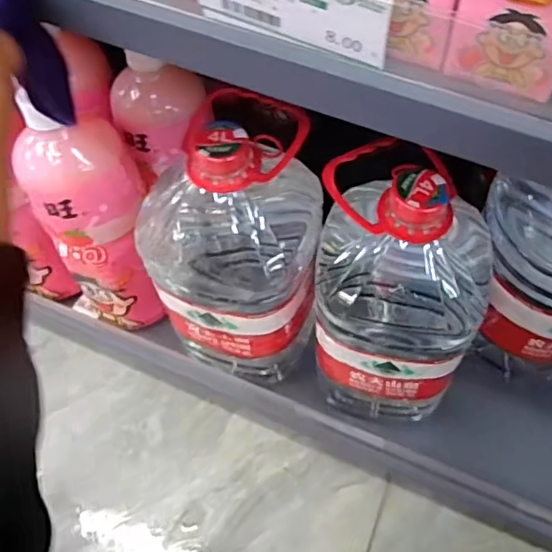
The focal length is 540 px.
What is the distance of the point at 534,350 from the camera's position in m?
0.500

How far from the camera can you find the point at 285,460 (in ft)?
2.325

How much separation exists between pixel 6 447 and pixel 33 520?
0.035m

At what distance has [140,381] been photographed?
763 millimetres

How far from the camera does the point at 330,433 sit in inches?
23.79

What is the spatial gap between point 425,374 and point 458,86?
0.284 meters

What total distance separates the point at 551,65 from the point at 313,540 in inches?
24.22

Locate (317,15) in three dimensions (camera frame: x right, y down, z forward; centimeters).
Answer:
(1.9, -11.8, 23.1)

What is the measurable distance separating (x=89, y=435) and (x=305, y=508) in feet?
0.903

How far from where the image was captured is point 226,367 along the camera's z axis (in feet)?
1.972

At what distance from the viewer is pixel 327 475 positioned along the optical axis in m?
0.699

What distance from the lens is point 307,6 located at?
9.04 inches

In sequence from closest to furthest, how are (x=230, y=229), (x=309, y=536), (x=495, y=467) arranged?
(x=230, y=229) → (x=495, y=467) → (x=309, y=536)

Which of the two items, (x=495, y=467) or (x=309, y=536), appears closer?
(x=495, y=467)

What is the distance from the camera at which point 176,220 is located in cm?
43.3

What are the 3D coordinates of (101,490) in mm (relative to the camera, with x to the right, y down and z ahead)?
(-192, 238, 712)

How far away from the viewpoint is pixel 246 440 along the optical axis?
722 mm

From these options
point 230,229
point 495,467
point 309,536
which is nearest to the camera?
point 230,229

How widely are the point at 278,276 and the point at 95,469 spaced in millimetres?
407

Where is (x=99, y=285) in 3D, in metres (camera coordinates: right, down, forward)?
(-0.167, 0.004, 0.574)

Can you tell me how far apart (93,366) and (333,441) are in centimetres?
35.3

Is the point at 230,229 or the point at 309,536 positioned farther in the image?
the point at 309,536
